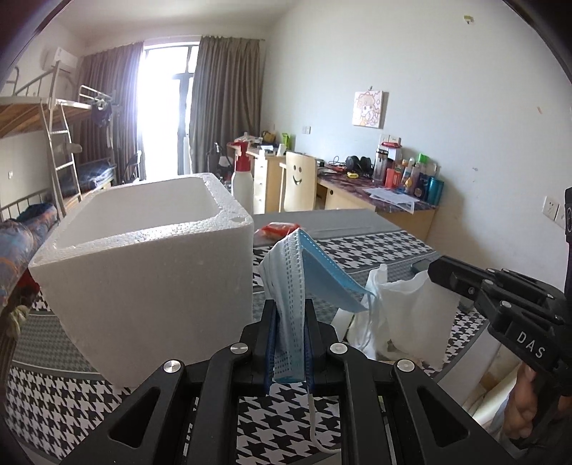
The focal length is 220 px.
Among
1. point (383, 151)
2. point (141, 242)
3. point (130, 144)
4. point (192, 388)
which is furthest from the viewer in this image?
point (130, 144)

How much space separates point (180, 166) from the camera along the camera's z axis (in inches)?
127.00

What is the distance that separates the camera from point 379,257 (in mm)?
435

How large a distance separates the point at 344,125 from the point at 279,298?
6.191 ft

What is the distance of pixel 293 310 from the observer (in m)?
0.103

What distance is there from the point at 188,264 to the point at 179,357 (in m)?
0.099

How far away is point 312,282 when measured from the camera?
145mm

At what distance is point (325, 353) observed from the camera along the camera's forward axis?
7.6 cm

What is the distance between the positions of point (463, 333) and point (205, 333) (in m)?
0.366

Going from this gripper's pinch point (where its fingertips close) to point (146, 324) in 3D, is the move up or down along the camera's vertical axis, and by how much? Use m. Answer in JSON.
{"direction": "down", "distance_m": 0.019}

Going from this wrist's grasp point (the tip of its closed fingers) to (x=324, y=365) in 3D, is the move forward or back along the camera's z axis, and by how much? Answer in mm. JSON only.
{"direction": "back", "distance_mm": 59}

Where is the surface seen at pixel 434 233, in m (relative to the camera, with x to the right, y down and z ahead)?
(0.852, -0.095, 1.072)

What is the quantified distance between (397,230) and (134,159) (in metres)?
2.866

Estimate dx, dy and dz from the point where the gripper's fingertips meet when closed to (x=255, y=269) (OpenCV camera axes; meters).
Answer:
(-0.053, -0.001, 0.228)

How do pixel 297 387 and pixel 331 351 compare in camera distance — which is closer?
pixel 331 351

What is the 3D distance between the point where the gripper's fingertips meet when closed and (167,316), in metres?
0.086

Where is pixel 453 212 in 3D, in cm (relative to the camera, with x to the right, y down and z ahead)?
(90.2, -20.0, 94.2)

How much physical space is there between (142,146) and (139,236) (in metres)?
3.813

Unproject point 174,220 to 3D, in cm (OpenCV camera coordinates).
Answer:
(-14.2, -3.6, 24.9)

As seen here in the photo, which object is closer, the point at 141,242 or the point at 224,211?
the point at 141,242

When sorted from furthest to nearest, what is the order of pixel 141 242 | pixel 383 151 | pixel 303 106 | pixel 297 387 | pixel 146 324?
pixel 303 106 > pixel 383 151 > pixel 297 387 > pixel 146 324 > pixel 141 242

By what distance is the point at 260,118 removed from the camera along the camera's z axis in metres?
3.252

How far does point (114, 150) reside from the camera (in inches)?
90.52

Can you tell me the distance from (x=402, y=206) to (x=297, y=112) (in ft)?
6.542

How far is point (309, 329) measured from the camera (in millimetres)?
90

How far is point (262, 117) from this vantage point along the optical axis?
3.144 metres

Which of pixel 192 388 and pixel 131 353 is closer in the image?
pixel 192 388
